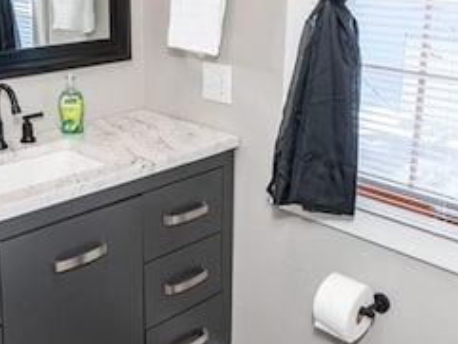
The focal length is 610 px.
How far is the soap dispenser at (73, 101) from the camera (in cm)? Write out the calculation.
Endpoints: (71, 74), (71, 135)
Actual size ≈ 21.0 cm
Apparent size = 135 - 74 = 61 px
Depth = focal length × actual size / apparent size = 610 × 21.0 / 61 = 210.0 cm
